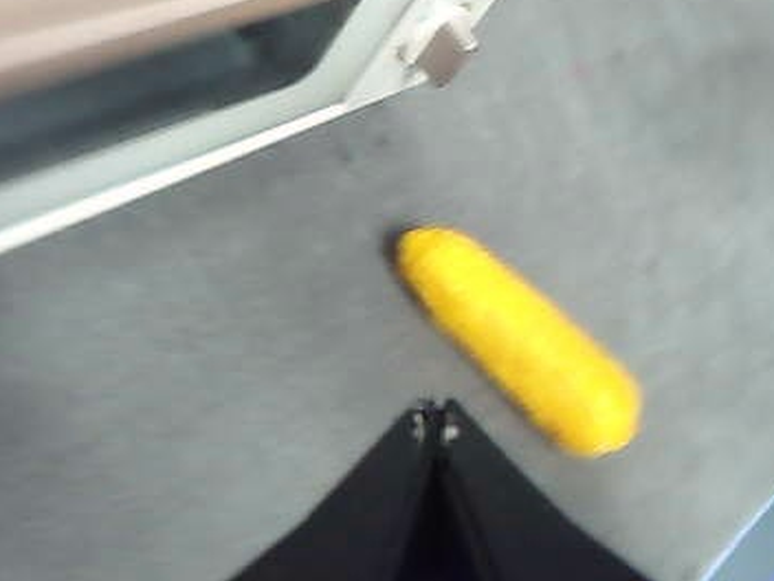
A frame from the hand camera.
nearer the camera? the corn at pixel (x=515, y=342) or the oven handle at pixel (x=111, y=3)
oven handle
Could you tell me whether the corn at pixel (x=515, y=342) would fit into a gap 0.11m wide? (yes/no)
yes
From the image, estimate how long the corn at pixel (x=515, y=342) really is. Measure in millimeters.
139
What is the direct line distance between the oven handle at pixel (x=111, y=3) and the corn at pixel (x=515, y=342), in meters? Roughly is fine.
0.27
